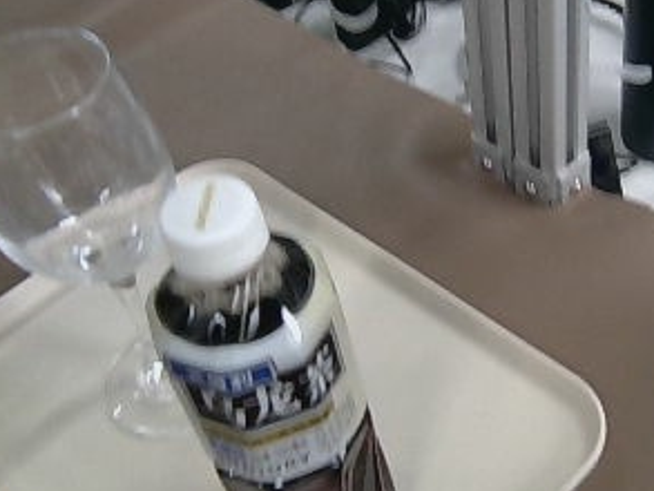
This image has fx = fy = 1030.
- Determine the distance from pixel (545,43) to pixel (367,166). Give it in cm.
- approximately 18.8 cm
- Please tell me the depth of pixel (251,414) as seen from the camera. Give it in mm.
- approximately 352 mm
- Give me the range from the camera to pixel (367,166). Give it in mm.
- approximately 659 mm
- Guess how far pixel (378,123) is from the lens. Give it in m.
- approximately 0.685 m
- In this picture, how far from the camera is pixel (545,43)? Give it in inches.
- approximately 19.5 in
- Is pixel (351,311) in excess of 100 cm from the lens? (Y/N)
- N
